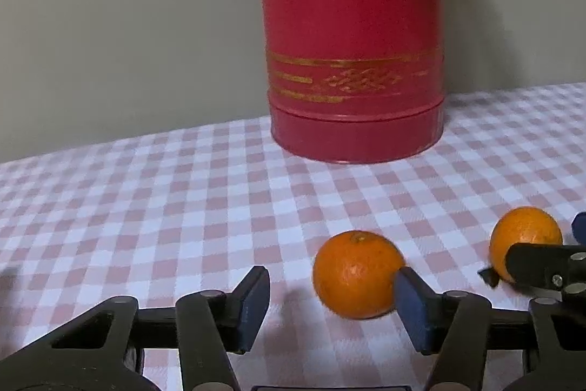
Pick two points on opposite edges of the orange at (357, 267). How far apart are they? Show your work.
Physical size ~ 3.9 cm
Edge pixels: (344, 316), (368, 232)
Size in pixels = sqrt((368 - 344)**2 + (316 - 232)**2) = 87 px
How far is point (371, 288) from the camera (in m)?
0.163
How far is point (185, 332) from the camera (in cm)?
8.1
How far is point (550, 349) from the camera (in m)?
0.069
